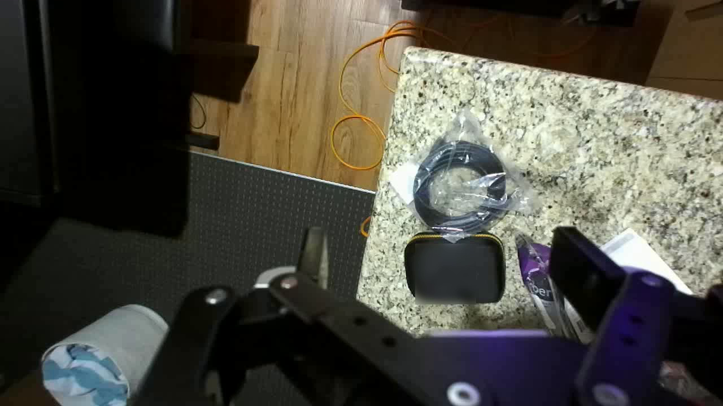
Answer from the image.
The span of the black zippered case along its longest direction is 13.8 centimetres.
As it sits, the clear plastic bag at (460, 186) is 3.6 centimetres tall.
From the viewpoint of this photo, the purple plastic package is 53.5 centimetres away.
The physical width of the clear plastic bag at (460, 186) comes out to 13.9 centimetres.
